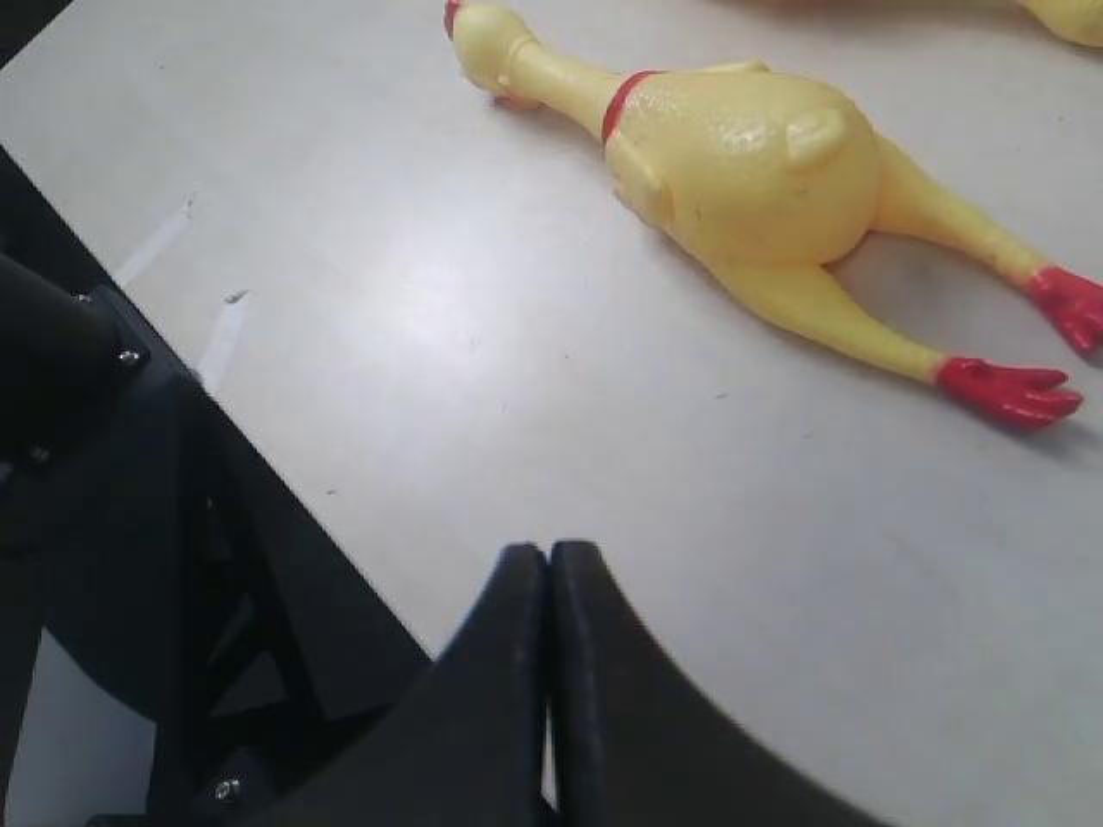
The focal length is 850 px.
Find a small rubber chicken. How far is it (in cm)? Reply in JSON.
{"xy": [748, 162], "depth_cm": 33.2}
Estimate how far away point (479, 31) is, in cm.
46.0
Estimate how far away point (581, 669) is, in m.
0.083
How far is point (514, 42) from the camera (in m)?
0.455
